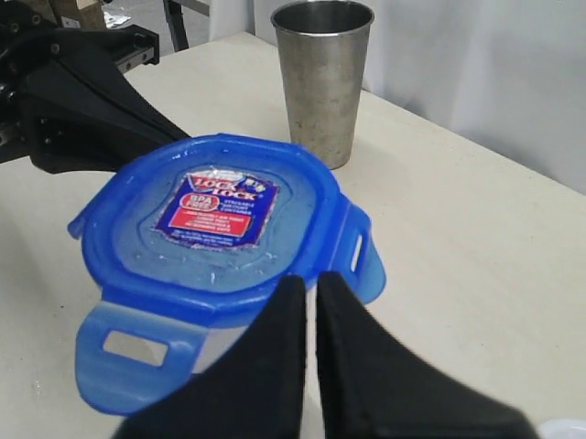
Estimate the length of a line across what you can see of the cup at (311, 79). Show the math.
True size ≈ 7.8 cm
Edges: (281, 74), (362, 88)
Size in pixels = √((362 − 281)² + (88 − 74)²) = 82 px
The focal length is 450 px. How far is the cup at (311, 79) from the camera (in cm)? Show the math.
Depth = focal length × true size / size in pixels = 450 × 7.8 / 82 = 42.8 cm
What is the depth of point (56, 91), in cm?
19.4
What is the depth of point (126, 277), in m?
0.134
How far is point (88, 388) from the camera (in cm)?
11.6
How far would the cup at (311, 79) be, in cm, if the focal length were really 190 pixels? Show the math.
Depth = focal length × true size / size in pixels = 190 × 7.8 / 82 = 18.1 cm
